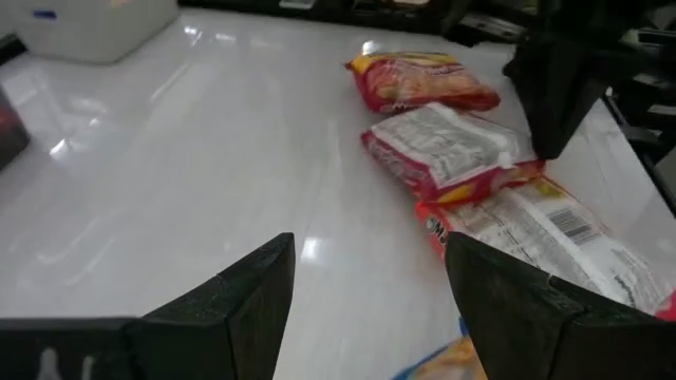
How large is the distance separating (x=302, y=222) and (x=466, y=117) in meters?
0.165

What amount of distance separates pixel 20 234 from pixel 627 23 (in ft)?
1.494

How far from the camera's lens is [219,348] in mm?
56

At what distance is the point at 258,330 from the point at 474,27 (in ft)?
0.867

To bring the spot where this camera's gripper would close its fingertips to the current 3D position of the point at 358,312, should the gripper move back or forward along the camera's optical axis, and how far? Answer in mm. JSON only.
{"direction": "forward", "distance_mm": 114}

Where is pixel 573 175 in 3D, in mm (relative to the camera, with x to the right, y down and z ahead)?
(216, -16, 315)

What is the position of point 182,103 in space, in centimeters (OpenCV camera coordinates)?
(-17.2, -9.7, 36.9)

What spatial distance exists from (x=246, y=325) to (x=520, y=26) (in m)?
0.273

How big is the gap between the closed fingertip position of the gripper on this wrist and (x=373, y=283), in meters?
0.136

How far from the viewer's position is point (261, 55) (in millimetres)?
444

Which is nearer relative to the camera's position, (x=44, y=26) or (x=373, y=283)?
(x=373, y=283)

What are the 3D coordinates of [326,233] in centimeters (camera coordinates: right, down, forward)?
(-1.1, 3.1, 26.5)

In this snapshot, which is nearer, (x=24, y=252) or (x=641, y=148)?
(x=24, y=252)

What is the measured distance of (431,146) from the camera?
0.895 feet

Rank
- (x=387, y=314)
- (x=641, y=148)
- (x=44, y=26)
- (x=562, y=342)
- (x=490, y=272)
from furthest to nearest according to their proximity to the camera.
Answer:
(x=44, y=26), (x=641, y=148), (x=387, y=314), (x=490, y=272), (x=562, y=342)

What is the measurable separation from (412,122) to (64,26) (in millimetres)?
399

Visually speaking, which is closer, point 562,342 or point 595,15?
point 562,342

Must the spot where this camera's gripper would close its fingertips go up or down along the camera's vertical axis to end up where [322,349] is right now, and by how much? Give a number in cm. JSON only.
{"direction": "down", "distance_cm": 7.6}

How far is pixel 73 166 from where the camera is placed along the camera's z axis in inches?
11.88

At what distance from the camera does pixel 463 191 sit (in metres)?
0.239

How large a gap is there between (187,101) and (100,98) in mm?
96

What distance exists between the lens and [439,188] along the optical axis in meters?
0.243

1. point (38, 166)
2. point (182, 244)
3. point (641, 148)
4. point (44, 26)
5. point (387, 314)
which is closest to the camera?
point (387, 314)

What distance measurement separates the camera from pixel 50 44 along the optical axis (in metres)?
0.402

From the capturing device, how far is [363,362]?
0.203 meters

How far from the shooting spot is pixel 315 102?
14.90 inches

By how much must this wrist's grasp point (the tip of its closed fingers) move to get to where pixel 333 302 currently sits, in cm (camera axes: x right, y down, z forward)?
(-1.5, 5.4, 11.9)
